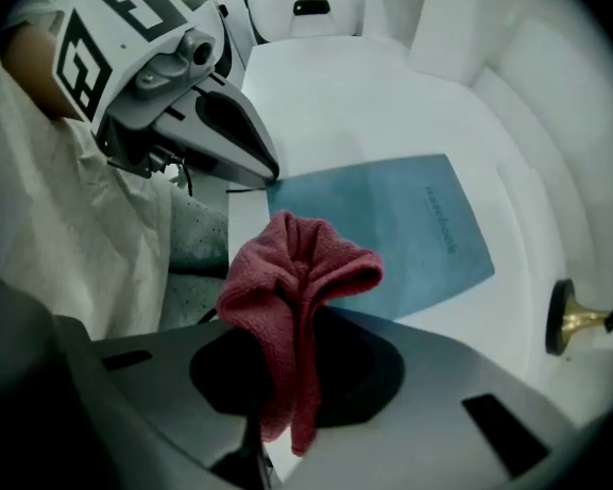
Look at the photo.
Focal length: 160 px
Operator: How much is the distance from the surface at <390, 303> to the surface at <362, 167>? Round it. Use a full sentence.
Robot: As the crow flies, the surface at <390, 303> to the surface at <362, 167> is 0.13 m.
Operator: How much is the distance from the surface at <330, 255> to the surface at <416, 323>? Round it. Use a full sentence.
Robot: As the crow flies, the surface at <330, 255> to the surface at <416, 323> is 0.11 m.
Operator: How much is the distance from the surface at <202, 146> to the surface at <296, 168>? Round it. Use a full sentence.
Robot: As the crow flies, the surface at <202, 146> to the surface at <296, 168> is 0.10 m.
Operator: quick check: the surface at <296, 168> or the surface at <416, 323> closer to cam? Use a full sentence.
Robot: Of the surface at <296, 168> and the surface at <416, 323>, nearest the camera position is the surface at <416, 323>.
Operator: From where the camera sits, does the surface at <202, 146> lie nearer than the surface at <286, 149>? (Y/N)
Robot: Y.
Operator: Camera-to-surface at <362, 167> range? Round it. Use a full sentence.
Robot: Along the camera's viewing axis, the surface at <362, 167> is 0.15 m out.
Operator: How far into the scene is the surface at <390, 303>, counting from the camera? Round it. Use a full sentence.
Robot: The camera sees the surface at <390, 303> at a depth of 0.13 m.
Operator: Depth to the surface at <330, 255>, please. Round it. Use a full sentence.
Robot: The distance between the lens and the surface at <330, 255> is 0.10 m.
